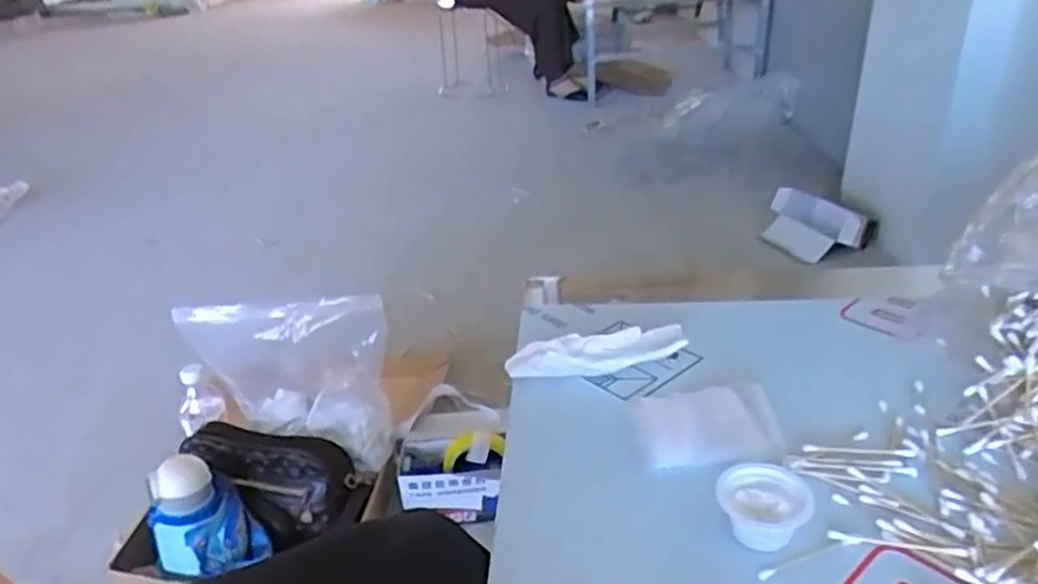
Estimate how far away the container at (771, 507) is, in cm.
43.9
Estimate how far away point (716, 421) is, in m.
0.506
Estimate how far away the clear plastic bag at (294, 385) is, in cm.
105.5
